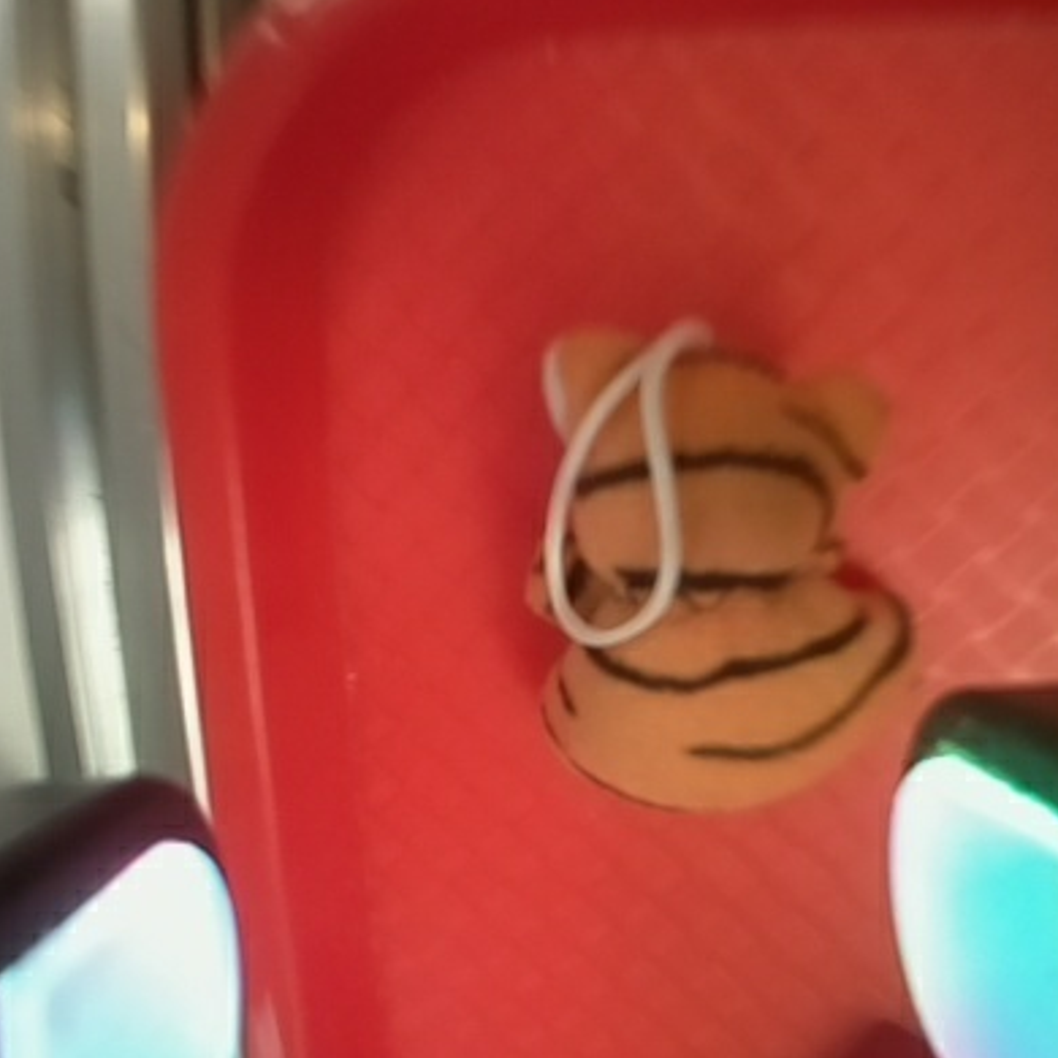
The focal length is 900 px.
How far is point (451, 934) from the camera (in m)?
0.145
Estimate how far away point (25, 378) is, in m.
0.128
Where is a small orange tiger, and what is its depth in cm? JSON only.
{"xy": [709, 600], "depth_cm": 9.2}
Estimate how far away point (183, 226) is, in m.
0.112
